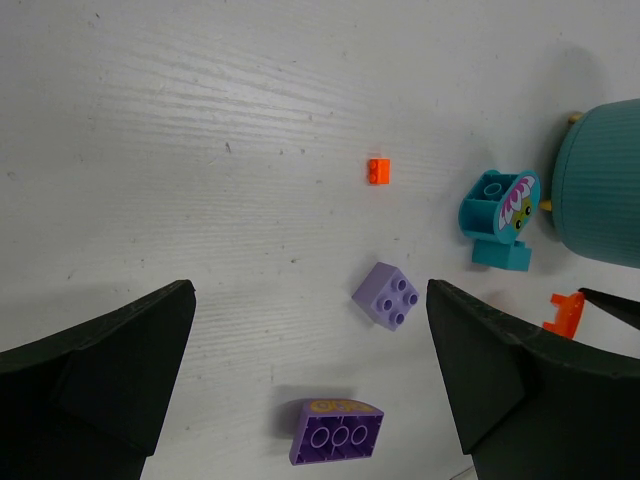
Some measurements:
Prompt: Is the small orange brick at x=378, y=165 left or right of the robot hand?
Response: right

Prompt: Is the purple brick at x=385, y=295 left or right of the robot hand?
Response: right

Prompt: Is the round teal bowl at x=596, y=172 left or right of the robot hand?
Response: right

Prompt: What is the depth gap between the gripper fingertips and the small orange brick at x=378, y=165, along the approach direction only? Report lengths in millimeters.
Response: ~111 mm

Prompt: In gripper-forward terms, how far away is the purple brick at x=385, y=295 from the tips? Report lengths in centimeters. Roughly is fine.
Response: ~5 cm

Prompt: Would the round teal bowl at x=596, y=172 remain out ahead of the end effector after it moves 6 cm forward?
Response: yes

